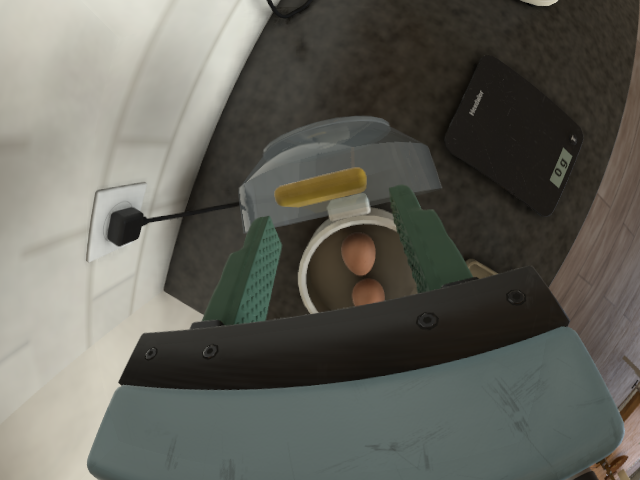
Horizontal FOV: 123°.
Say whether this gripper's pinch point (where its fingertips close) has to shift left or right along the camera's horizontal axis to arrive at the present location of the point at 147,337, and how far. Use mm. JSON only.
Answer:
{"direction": "left", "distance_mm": 58}

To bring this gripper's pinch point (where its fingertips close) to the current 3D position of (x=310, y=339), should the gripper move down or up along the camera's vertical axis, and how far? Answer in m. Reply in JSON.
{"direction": "down", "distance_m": 0.033}

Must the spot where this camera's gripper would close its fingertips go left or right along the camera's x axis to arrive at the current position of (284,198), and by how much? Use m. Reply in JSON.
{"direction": "left", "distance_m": 0.023}

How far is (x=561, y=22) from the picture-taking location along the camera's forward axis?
11.41 inches

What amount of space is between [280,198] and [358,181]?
36mm

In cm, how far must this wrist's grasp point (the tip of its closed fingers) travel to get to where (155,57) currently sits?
23.6

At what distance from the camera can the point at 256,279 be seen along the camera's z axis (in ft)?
0.386

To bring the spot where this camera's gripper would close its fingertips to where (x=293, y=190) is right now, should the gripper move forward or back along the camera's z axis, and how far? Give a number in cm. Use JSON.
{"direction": "back", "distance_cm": 1.8}

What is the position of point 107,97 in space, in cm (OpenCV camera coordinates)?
(-18.0, -12.1, 18.7)

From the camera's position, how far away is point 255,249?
12.6 centimetres

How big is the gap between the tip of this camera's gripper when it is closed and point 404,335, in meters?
0.102

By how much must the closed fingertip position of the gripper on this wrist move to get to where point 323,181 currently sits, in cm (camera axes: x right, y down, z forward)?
(-0.5, -1.5, -2.0)

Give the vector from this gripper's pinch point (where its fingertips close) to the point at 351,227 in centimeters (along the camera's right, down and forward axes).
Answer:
(3.5, -0.5, 23.5)

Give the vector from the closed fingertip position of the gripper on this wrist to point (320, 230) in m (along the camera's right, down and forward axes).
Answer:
(-0.006, 0.000, 0.215)

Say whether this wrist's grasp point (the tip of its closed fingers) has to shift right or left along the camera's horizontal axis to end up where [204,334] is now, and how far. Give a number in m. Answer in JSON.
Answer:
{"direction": "left", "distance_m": 0.036}

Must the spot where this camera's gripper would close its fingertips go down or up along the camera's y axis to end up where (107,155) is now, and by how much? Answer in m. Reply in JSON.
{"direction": "up", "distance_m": 0.069}

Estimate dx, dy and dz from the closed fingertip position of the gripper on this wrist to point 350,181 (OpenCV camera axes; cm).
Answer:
(0.7, -1.5, -2.2)

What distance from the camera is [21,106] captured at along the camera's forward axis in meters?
0.109
